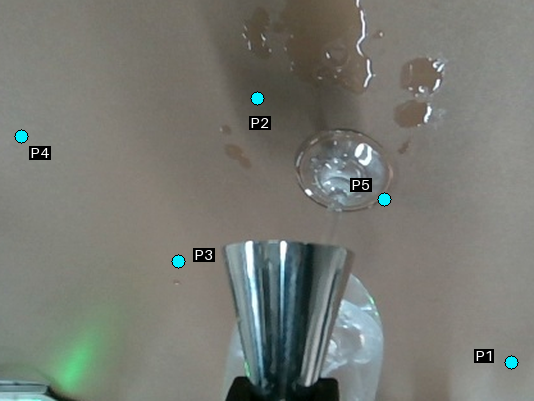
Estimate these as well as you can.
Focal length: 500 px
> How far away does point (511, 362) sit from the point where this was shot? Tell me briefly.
The range from the camera to point (511, 362) is 17.6 inches.
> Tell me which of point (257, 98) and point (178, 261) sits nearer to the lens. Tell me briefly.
Depth-wise, of point (257, 98) and point (178, 261), the nearer is point (257, 98).
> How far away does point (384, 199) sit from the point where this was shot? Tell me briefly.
The camera depth at point (384, 199) is 14.0 inches.
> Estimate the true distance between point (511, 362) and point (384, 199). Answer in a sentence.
Measured in 3D, the distance from point (511, 362) to point (384, 199) is 9.3 inches.
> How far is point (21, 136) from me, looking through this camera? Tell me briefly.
The camera sees point (21, 136) at a depth of 15.8 inches.
